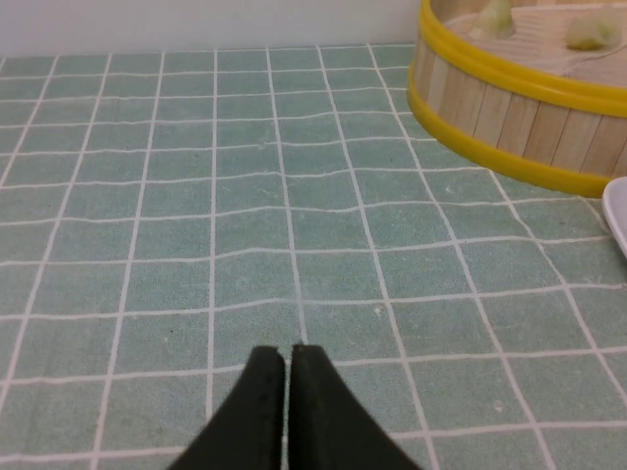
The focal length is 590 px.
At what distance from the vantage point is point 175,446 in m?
0.245

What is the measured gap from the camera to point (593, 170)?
0.384 metres

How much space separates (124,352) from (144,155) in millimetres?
168

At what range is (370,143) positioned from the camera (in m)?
0.429

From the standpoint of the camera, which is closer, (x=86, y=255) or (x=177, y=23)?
(x=86, y=255)

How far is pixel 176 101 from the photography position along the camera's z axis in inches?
18.14

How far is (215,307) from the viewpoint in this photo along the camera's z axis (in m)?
0.303

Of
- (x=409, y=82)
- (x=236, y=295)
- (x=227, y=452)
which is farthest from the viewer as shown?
(x=409, y=82)

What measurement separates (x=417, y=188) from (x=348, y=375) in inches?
6.21

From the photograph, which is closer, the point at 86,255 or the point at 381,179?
the point at 86,255

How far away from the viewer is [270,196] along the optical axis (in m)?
0.376

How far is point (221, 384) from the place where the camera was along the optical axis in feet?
0.884

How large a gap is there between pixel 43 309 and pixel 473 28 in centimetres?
40.9

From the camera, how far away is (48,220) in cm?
34.5

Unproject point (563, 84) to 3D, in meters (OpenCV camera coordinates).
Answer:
(0.147, -0.089, 0.361)

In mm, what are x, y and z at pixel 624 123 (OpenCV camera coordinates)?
(182, -65, 362)

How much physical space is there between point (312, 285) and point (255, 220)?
63 mm

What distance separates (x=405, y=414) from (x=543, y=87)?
0.219 metres

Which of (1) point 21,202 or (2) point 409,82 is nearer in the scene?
(1) point 21,202

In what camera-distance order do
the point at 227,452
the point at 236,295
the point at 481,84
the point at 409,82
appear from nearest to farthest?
1. the point at 227,452
2. the point at 236,295
3. the point at 481,84
4. the point at 409,82

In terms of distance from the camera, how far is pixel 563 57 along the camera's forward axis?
1.641ft

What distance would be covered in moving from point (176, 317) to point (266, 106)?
223 millimetres

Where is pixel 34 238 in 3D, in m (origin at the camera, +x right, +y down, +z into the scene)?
(-0.161, 0.002, 0.333)
